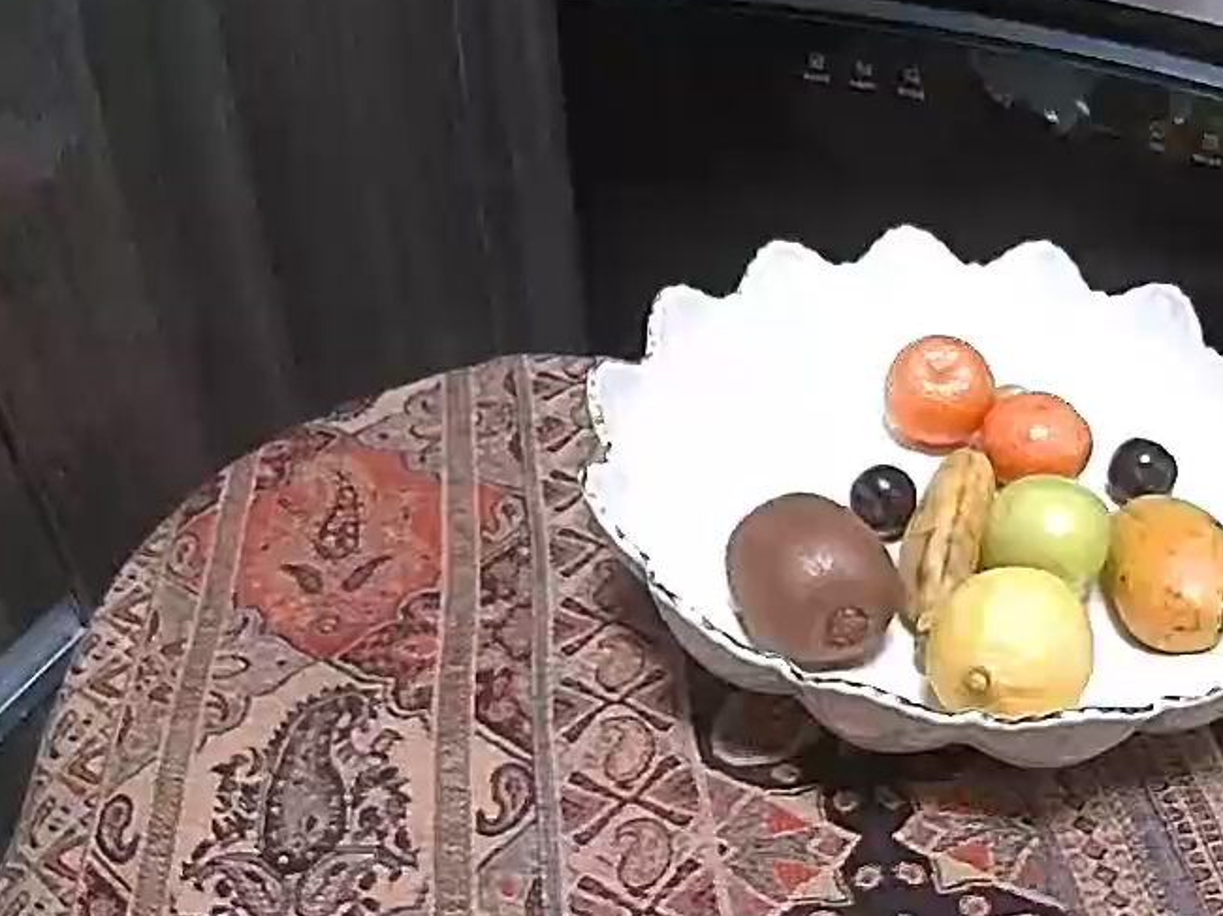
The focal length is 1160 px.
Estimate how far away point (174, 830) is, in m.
0.367
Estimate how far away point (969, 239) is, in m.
0.616
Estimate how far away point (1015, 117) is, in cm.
55.3
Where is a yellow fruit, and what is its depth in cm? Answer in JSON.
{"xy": [1011, 636], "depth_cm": 34.4}
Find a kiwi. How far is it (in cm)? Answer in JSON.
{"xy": [811, 576], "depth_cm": 37.9}
